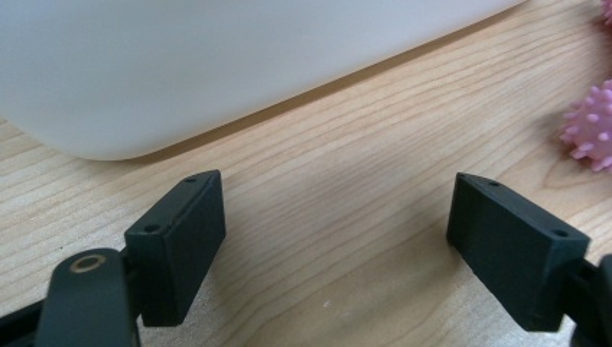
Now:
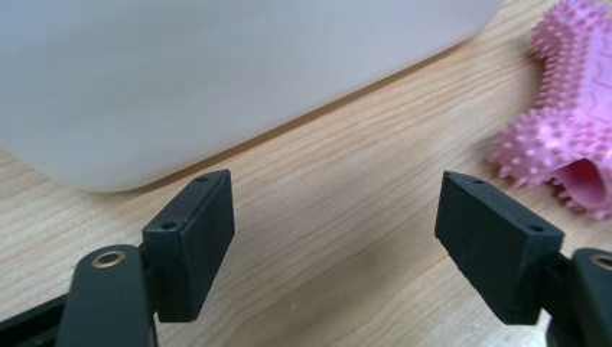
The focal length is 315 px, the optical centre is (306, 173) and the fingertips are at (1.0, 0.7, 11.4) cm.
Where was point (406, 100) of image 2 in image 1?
[453, 69]
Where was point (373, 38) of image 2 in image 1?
out of view
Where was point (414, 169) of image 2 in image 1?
[467, 147]
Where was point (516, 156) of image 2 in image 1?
[603, 131]
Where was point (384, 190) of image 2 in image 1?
[432, 169]
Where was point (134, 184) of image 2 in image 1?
[136, 152]
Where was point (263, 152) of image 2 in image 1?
[288, 122]
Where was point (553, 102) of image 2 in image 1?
out of view
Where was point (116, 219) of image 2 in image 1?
[114, 193]
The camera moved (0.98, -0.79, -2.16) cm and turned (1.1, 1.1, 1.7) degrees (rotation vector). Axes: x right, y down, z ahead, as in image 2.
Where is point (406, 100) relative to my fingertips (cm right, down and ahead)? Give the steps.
Match in image 1: (453, 69)
Lens distortion: small
Corrected for the turn = (453, 69) rotated by (-1.1, -1.1, -1.7) degrees = (442, 72)
Disparity in x = 442 − 406 = 36 px
Pixels from centre = 442 − 306 = 136 px
Depth = (focal length × move right − pixels from centre × move ahead) / disparity = (315 × 0.98 − 136 × (-2.16)) / 36 = (308.7 − (-293.76)) / 36 = 602.46 / 36 = 16.7 cm
Right of the camera = (x − centre x) × depth / focal length = (406 − 306) × 16.7 / 315 = 5.3 cm
Down from the camera = (y − centre y) × depth / focal length = (100 − 173) × 16.7 / 315 = -3.9 cm
Offset = (right, down, depth) − fingertips = (5.3, -3.9, 16.7) − (1.0, 0.7, 11.4) = (4.3, -4.6, 5.3) cm
Between the fingers? no
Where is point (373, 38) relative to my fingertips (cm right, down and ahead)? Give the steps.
Match in image 1: out of view, so can't triangulate
Depth by eye ≈ 12.9 cm
Right of the camera = (x − centre x) × depth / focal length = (373 − 306) × 12.9 / 315 = 2.7 cm
Down from the camera = (y − centre y) × depth / focal length = (38 − 173) × 12.9 / 315 = -5.5 cm
Offset = (right, down, depth) − fingertips = (2.7, -5.5, 12.9) − (1.0, 0.7, 11.4) = (1.7, -6.2, 1.5) cm
Between the fingers? no
